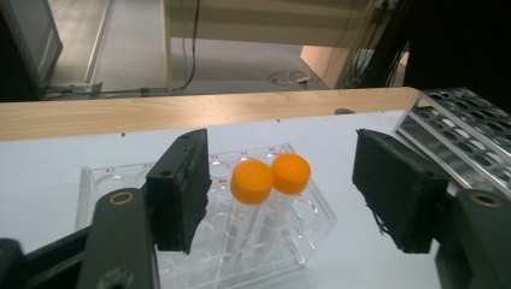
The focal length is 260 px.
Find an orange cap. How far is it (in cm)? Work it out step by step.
Location: (252, 175)
Edges: (247, 204), (256, 160)
Apparent size = √((256 − 247)² + (204 − 160)²) = 45 px
Real size ≈ 2.2 cm
Depth = focal length × real size / apparent size = 260 × 2.2 / 45 = 12.7 cm
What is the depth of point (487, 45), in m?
0.94
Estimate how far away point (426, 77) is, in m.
1.22
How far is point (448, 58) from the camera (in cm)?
109.0
